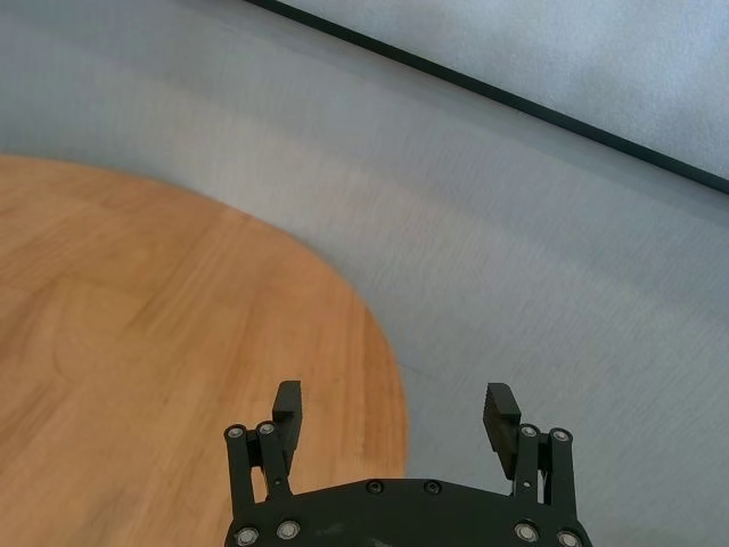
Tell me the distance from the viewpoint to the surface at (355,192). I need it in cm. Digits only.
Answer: 54.6
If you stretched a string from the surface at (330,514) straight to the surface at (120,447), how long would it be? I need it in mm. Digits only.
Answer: 219
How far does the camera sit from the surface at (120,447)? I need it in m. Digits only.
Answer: 0.266
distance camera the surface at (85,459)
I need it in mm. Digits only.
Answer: 253
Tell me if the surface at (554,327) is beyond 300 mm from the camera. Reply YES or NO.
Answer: YES
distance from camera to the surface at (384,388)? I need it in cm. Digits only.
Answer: 39.0
